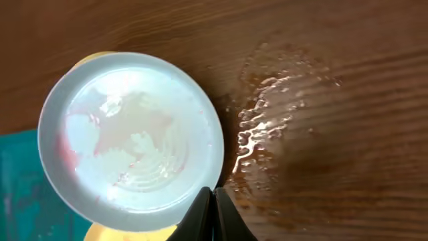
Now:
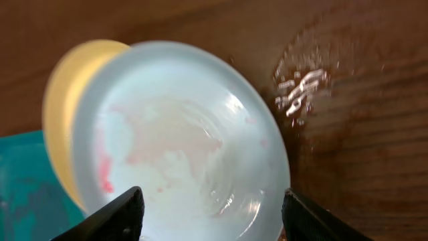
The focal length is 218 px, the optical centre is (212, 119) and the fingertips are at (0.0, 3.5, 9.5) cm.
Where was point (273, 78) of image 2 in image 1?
[239, 81]
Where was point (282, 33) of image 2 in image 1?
[244, 47]
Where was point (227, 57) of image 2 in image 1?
[205, 64]
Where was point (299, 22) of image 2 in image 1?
[256, 40]
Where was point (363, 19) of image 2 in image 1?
[298, 39]
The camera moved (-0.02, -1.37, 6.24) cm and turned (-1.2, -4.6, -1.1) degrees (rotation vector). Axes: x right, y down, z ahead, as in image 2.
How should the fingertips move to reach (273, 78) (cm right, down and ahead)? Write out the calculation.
Match in image 1: (239, 81)
Lens distortion: small
Corrected for the turn = (239, 81) rotated by (1.2, 4.6, 1.1) degrees = (258, 76)
Parallax in x = 258 − 273 = -15 px
Pixels from centre = 258 − 212 = 46 px
Depth = (focal length × move right − pixels from centre × move ahead) ÷ parallax = (218 × (-0.02) − 46 × 6.24) ÷ (-15) = (-4.36 − 287.04) ÷ (-15) = -291.4 ÷ (-15) = 19.4 cm
Right of the camera = (x − centre x) × depth ÷ focal length = (273 − 212) × 19.4 ÷ 218 = 5.4 cm
Down from the camera = (y − centre y) × depth ÷ focal length = (78 − 119) × 19.4 ÷ 218 = -3.6 cm
From the fingertips = (right, down, depth) − fingertips = (5.4, -3.6, 19.4) − (0.0, 3.5, 9.5) = (5.4, -7.1, 9.9) cm
Between the fingers? no
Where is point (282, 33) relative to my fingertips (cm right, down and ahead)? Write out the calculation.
Match in image 1: (244, 47)
Lens distortion: small
Corrected for the turn = (244, 47) rotated by (1.2, 4.6, 1.1) degrees = (264, 42)
Parallax in x = 264 − 282 = -18 px
Pixels from centre = 264 − 212 = 52 px
Depth = (focal length × move right − pixels from centre × move ahead) ÷ parallax = (218 × (-0.02) − 52 × 6.24) ÷ (-18) = (-4.36 − 324.48) ÷ (-18) = -328.84 ÷ (-18) = 18.3 cm
Right of the camera = (x − centre x) × depth ÷ focal length = (282 − 212) × 18.3 ÷ 218 = 5.9 cm
Down from the camera = (y − centre y) × depth ÷ focal length = (33 − 119) × 18.3 ÷ 218 = -7.2 cm
From the fingertips = (right, down, depth) − fingertips = (5.9, -7.2, 18.3) − (0.0, 3.5, 9.5) = (5.9, -10.7, 8.8) cm
Between the fingers? no
